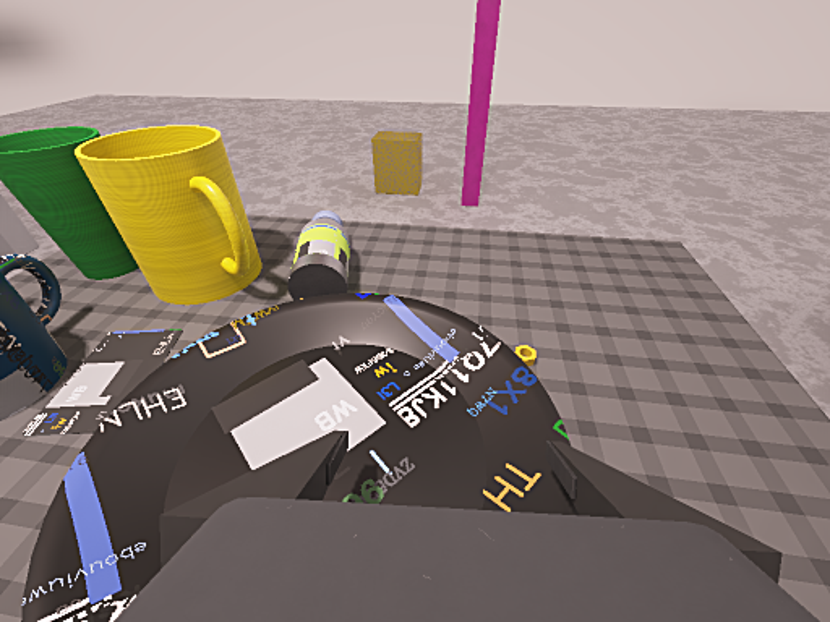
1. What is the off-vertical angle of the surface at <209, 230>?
0 deg
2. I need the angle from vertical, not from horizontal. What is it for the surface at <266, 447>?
90 deg
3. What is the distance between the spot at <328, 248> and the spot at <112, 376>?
0.164 m
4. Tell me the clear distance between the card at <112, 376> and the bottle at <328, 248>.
0.083 m
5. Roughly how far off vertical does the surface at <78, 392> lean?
90 deg
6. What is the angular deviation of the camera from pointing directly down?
51 deg
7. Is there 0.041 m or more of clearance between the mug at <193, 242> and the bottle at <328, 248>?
no
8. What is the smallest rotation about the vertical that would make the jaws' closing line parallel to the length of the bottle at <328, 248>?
80 deg
